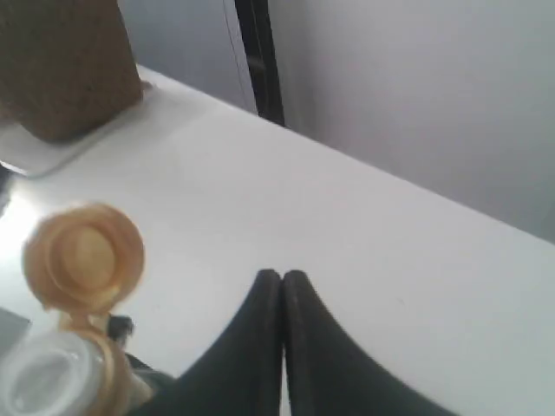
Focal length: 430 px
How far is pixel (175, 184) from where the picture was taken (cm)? 51.2 centimeters or so.
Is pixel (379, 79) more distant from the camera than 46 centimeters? yep
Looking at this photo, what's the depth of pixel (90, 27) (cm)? 53.1 centimeters or so.
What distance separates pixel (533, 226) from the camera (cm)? Looks like 84.1 centimeters.
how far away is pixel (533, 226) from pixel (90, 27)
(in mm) My estimate is 839 millimeters.
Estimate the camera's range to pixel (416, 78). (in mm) 796 millimeters from the camera.
